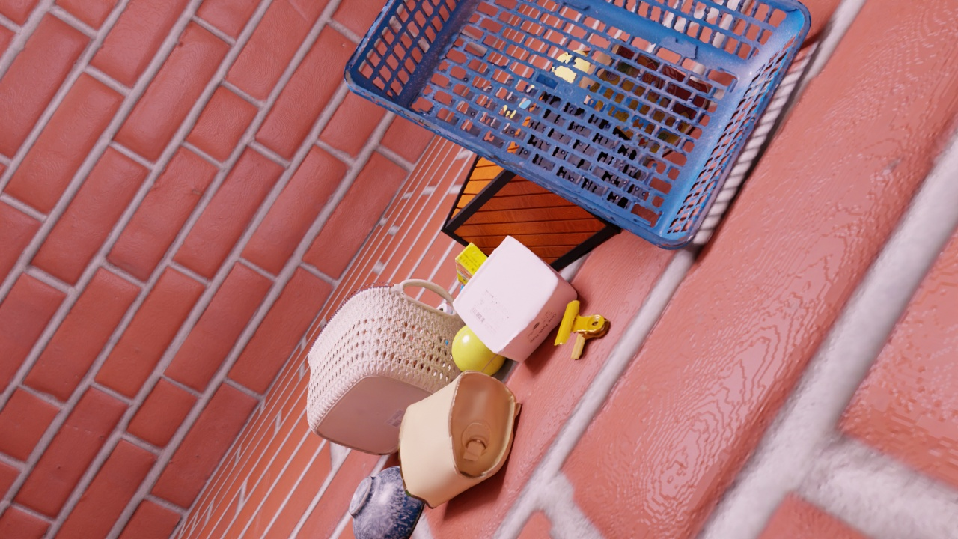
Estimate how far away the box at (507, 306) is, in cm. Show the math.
Edge pixels: (546, 263), (480, 340)
Physical size ≈ 11.3 cm
Size in the image = √((546 − 480)² + (340 − 263)²) = 101 px
Focal length ≈ 690 px
Distance = focal length × physical size ÷ size in the image = 690 × 11.3 ÷ 101 = 77.2 cm
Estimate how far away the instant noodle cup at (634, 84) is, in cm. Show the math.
Edge pixels: (582, 78), (698, 133)
Physical size ≈ 14.2 cm
Size in the image = √((698 − 582)² + (133 − 78)²) = 128 px
Distance = focal length × physical size ÷ size in the image = 690 × 14.2 ÷ 128 = 76.5 cm
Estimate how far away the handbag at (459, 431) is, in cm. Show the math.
Edge pixels: (401, 476), (520, 403)
Physical size ≈ 14.3 cm
Size in the image = √((520 − 401)² + (476 − 403)²) = 140 px
Distance = focal length × physical size ÷ size in the image = 690 × 14.3 ÷ 140 = 70.5 cm
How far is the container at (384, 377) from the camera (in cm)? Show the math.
Edge pixels: (384, 285), (384, 454)
Physical size ≈ 22.7 cm
Size in the image = 454 − 285 = 169 px
Distance = focal length × physical size ÷ size in the image = 690 × 22.7 ÷ 169 = 92.7 cm
